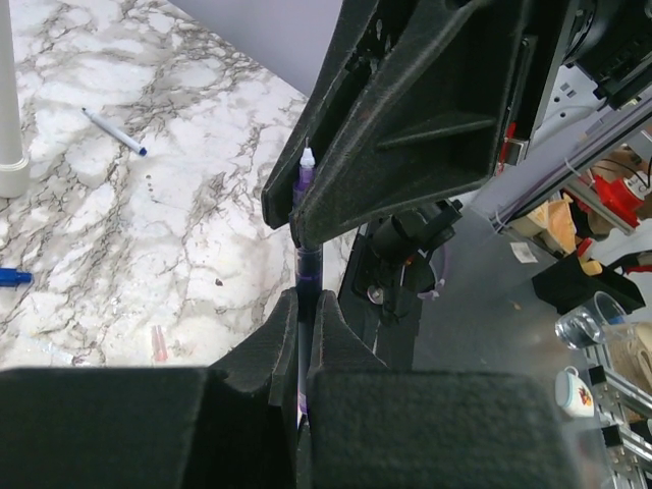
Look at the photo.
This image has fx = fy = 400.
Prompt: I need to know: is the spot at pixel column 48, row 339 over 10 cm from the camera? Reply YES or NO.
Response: YES

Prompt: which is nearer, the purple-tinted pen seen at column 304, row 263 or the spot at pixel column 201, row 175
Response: the purple-tinted pen seen at column 304, row 263

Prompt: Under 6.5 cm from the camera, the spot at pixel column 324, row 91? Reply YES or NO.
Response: NO

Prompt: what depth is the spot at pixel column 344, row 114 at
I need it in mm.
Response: 131 mm

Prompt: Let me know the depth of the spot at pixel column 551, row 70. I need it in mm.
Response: 136 mm

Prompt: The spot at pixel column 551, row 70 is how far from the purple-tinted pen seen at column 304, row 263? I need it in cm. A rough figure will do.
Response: 11 cm

